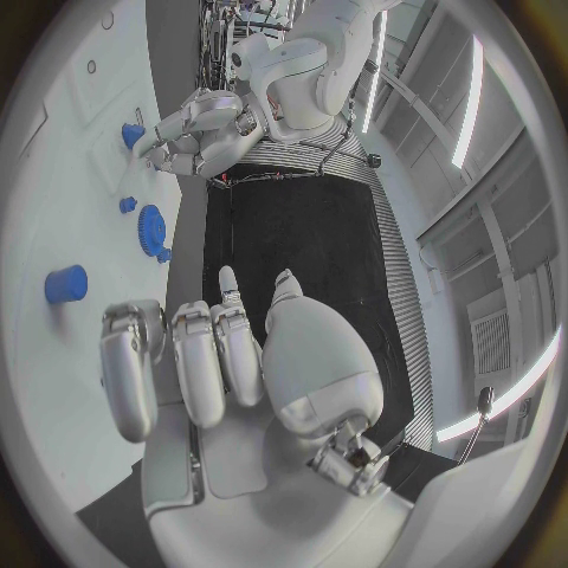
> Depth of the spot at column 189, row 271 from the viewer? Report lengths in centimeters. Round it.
About 38 centimeters.
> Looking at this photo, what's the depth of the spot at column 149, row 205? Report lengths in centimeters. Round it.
About 17 centimeters.
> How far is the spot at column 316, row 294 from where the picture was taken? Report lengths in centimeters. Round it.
About 82 centimeters.
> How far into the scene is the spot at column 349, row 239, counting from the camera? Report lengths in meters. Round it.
About 0.94 meters.
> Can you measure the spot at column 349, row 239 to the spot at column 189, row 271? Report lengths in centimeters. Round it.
About 91 centimeters.
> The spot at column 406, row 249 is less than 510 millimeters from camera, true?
No.
